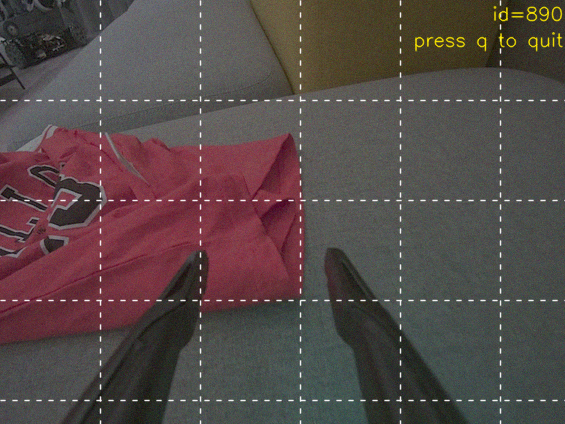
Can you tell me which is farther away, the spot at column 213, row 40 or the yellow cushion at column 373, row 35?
Of the spot at column 213, row 40 and the yellow cushion at column 373, row 35, the more distant from the viewpoint is the spot at column 213, row 40.
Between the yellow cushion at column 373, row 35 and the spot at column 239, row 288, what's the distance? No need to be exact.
The distance from the yellow cushion at column 373, row 35 to the spot at column 239, row 288 is 0.44 meters.
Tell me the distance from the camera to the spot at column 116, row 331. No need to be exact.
The distance from the camera to the spot at column 116, row 331 comes out to 0.15 meters.
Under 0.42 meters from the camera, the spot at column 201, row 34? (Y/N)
N
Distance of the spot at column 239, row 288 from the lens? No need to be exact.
By my estimate, the spot at column 239, row 288 is 0.15 meters from the camera.
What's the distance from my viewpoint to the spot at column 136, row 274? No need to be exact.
From the viewpoint of this photo, the spot at column 136, row 274 is 0.16 meters away.
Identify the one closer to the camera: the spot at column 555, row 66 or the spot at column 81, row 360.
The nearer to the camera, of the spot at column 555, row 66 and the spot at column 81, row 360, is the spot at column 81, row 360.
